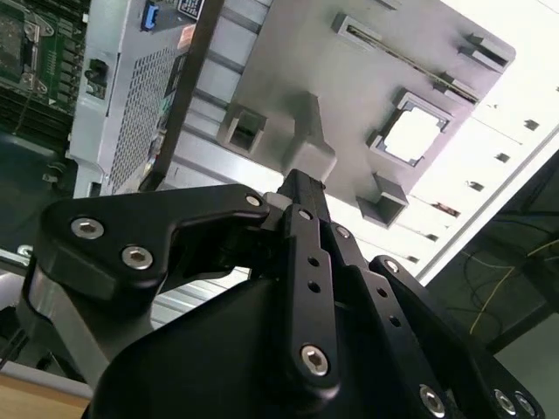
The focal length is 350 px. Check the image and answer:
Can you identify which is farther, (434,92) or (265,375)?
(434,92)

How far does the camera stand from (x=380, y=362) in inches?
2.89

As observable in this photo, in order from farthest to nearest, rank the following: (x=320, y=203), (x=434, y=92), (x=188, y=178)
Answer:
(x=188, y=178) → (x=434, y=92) → (x=320, y=203)

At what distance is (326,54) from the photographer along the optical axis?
1.039 ft

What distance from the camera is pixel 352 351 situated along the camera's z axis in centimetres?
7.9

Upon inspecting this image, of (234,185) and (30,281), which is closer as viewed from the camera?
(30,281)

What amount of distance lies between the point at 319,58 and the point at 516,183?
26.2 cm

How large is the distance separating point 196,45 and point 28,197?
0.670 ft

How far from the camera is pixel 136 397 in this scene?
51 millimetres

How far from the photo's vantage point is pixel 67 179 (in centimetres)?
34.3

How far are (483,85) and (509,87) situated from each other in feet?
0.102

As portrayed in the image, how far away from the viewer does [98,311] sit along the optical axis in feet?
0.224

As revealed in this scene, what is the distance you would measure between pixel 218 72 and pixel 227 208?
0.271 meters

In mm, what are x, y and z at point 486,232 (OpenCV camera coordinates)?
(829, 99, 1361)

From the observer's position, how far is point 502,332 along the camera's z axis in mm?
1716

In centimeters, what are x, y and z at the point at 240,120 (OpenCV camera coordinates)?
(-3.7, -8.6, 34.0)

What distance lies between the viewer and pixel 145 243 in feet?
0.245

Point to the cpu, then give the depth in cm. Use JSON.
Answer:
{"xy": [411, 135], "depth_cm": 33.8}
